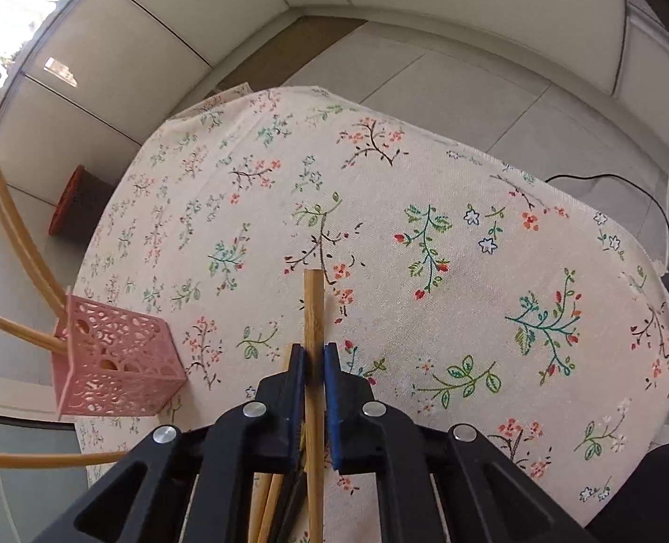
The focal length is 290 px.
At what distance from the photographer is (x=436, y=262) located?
0.150 m

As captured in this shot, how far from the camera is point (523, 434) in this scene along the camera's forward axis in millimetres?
104

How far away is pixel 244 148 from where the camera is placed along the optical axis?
0.251 metres

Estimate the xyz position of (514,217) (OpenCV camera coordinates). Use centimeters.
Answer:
(9.9, -3.0, 13.6)

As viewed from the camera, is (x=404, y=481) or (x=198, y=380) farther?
(x=198, y=380)

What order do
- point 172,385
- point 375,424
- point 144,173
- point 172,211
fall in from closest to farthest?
point 375,424 < point 172,385 < point 172,211 < point 144,173

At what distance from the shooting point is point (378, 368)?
147mm

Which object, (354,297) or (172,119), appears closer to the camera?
(354,297)

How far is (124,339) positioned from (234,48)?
3.744 feet

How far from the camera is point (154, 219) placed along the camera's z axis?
0.961 ft

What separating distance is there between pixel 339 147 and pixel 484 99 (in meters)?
0.461

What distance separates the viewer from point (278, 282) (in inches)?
7.45

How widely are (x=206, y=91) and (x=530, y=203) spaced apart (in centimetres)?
118.4

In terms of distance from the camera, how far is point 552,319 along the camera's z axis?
11.5 cm

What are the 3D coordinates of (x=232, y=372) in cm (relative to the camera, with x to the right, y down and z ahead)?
(-7.1, 7.0, 18.4)

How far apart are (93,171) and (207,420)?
113.9 cm

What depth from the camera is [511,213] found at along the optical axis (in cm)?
13.7
